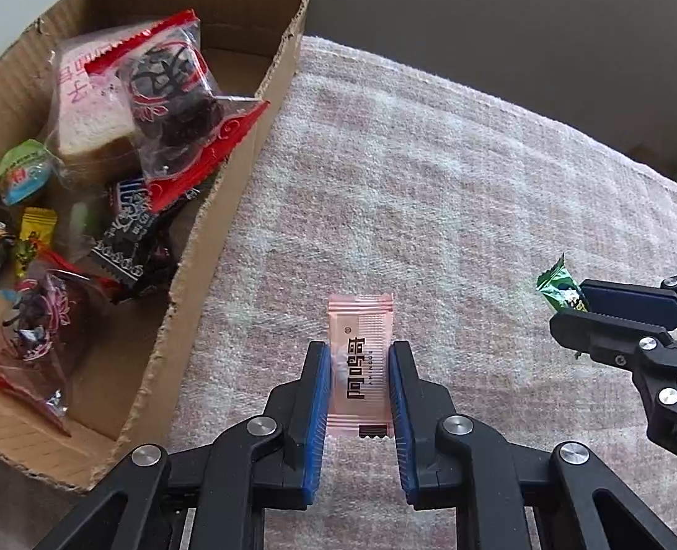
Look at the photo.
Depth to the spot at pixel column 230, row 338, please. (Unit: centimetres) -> 16.4 cm from the camera.
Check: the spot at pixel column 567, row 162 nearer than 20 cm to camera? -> no
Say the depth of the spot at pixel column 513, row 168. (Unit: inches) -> The spot at pixel column 513, row 168 sits about 8.9 in away.
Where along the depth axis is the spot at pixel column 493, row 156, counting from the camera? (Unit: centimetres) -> 22.7 cm.
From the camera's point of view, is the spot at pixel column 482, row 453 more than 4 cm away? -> yes
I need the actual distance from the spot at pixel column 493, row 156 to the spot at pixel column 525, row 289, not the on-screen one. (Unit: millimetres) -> That's roughly 91 mm.
